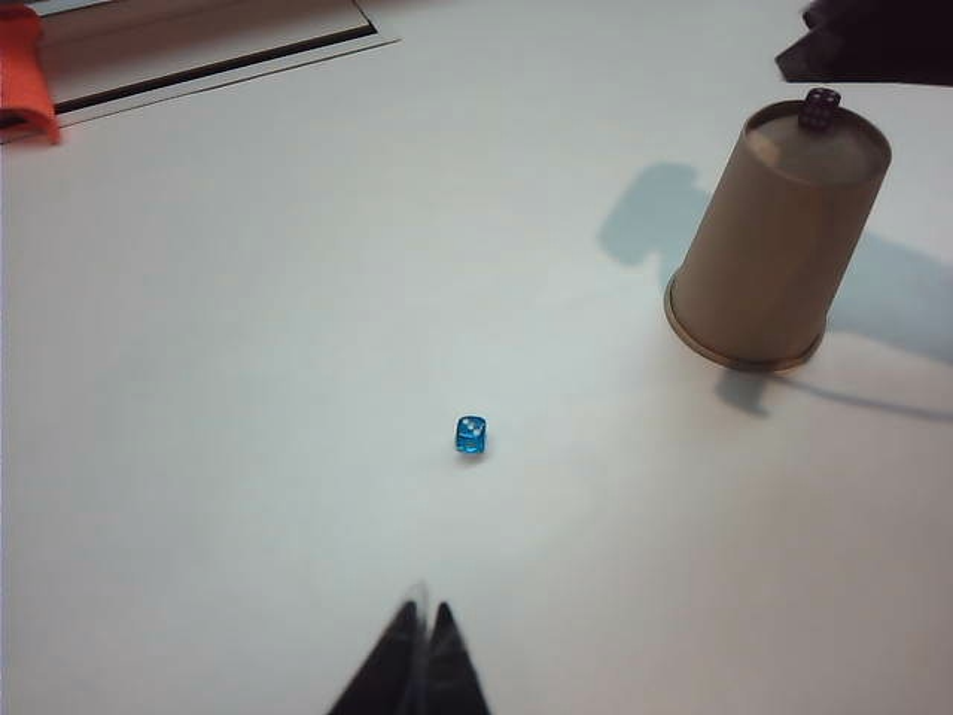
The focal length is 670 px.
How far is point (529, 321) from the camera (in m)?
0.320
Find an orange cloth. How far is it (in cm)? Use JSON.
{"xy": [24, 96], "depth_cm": 40.1}
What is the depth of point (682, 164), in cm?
38.9
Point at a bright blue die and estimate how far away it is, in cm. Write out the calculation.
Position in the image: (471, 428)
Edges: (471, 416), (471, 453)
Size in the image = 453 - 416 = 37 px
Physical size: about 1.5 cm
Depth = focal length * physical size / size in the image = 670 * 1.5 / 37 = 27.2 cm
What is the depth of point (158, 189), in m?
0.379
